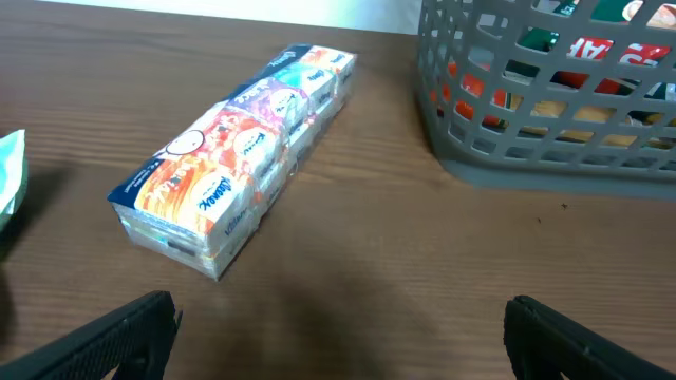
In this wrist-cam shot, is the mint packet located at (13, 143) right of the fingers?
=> No
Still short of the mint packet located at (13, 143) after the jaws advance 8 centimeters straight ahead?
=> Yes
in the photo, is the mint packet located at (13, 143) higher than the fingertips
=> Yes
